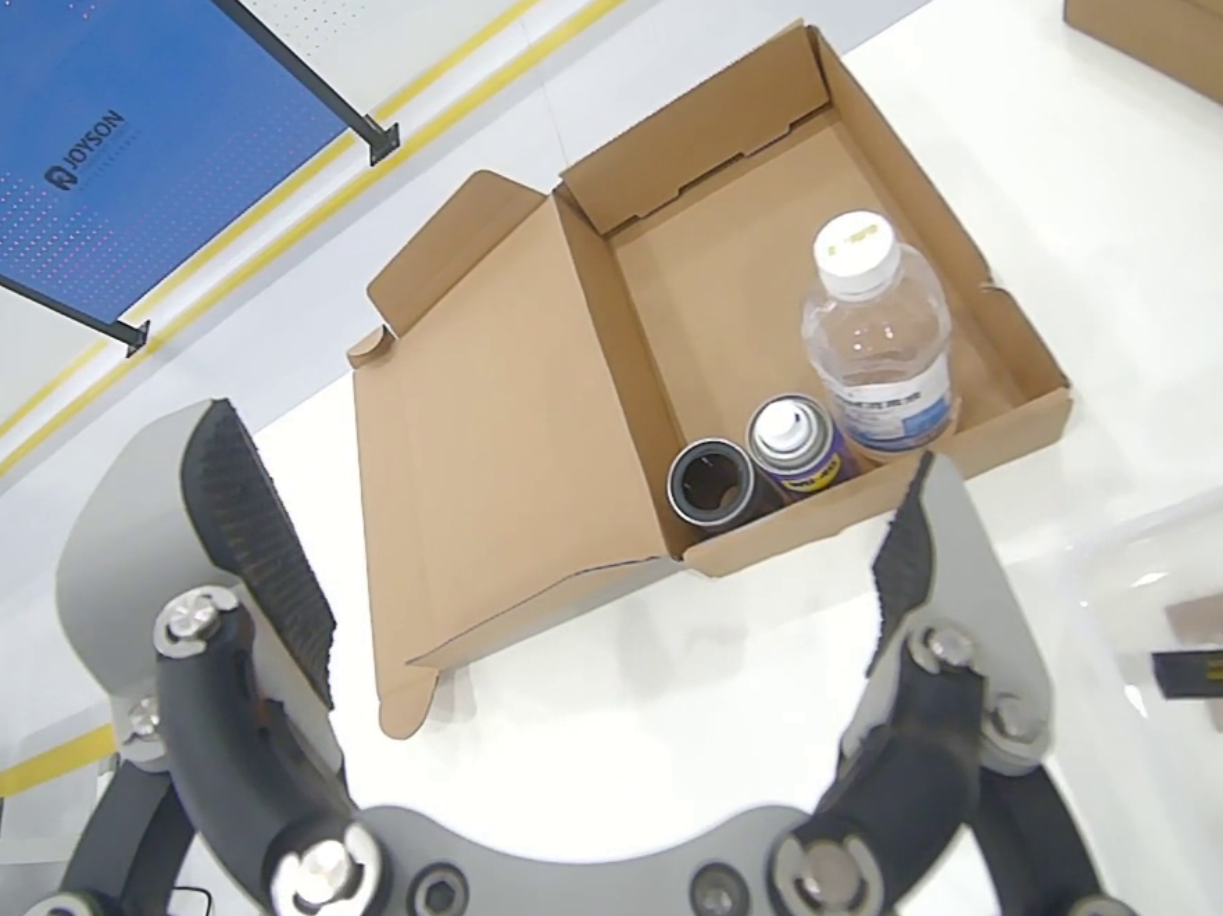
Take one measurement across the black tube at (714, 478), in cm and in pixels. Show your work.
True size ≈ 5.2 cm
Opposite edges: (695, 443), (739, 525)
Size in the image = √((739 − 695)² + (525 − 443)²) = 93 px
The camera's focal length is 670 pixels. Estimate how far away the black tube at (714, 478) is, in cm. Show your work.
Distance = focal length × true size ÷ size in the image = 670 × 5.2 ÷ 93 = 37.5 cm
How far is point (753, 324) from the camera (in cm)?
47.0
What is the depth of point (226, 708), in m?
0.07
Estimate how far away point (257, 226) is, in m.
2.58
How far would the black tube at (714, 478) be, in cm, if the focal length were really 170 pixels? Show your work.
Distance = focal length × true size ÷ size in the image = 170 × 5.2 ÷ 93 = 9.5 cm
